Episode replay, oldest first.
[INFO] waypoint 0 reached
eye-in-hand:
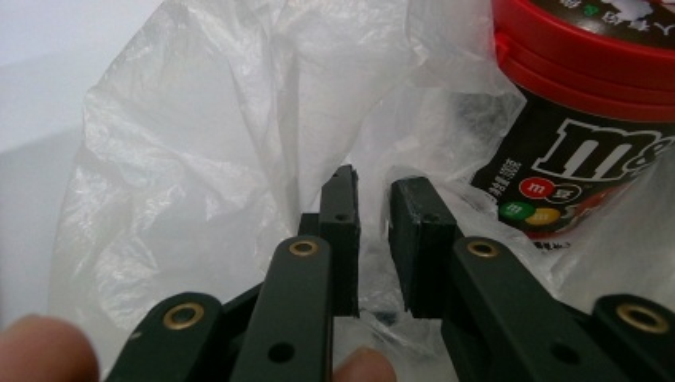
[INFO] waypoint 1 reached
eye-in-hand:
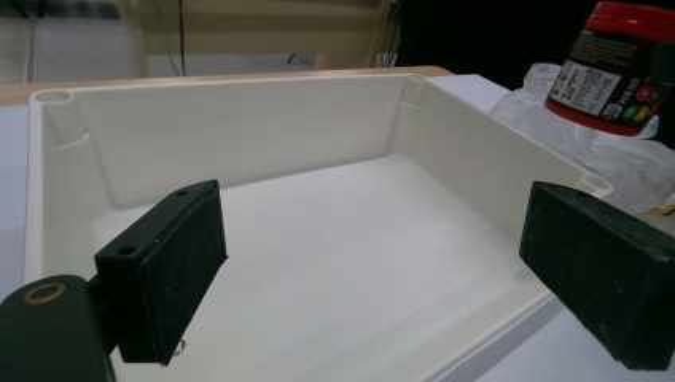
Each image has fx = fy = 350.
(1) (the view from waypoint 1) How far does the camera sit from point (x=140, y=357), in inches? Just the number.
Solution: 3
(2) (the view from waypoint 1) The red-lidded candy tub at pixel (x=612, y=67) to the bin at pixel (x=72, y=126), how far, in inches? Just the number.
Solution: 13
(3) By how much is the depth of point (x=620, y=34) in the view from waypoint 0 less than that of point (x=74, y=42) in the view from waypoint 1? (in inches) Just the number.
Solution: 82
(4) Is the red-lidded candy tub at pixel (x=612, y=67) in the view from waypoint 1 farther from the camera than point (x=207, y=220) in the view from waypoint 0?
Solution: Yes.
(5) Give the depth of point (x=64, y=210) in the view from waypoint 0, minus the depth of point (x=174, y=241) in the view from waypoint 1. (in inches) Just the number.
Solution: 2
